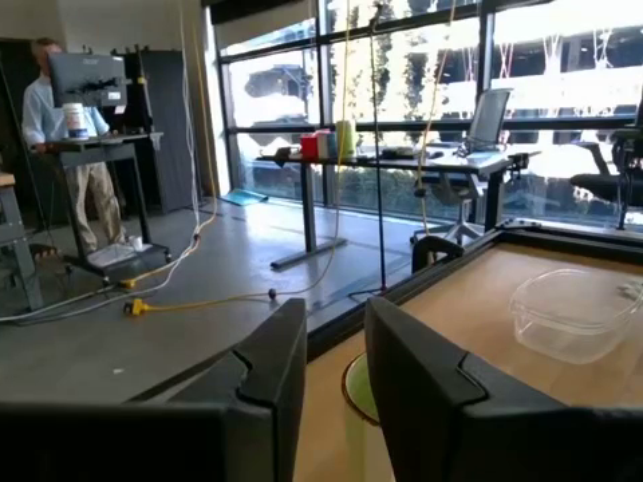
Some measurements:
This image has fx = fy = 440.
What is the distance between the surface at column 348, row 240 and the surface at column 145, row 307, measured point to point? roughly 1679 mm
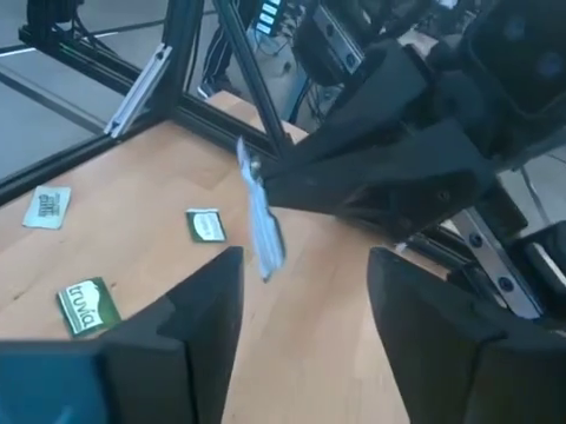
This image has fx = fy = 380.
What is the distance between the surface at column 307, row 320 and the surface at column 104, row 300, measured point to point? roughly 198 mm
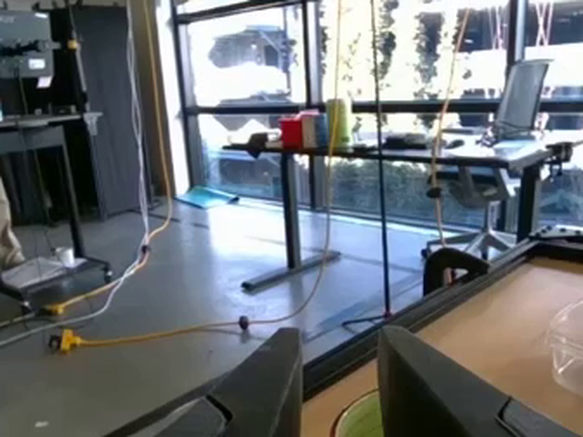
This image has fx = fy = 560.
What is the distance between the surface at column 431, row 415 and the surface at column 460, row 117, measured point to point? roughly 3658 mm
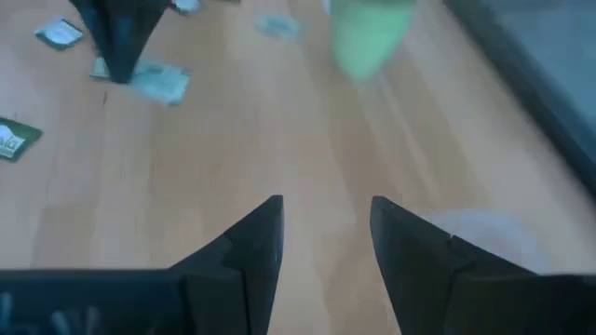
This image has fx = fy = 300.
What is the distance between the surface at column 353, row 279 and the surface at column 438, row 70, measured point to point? roughly 296 mm
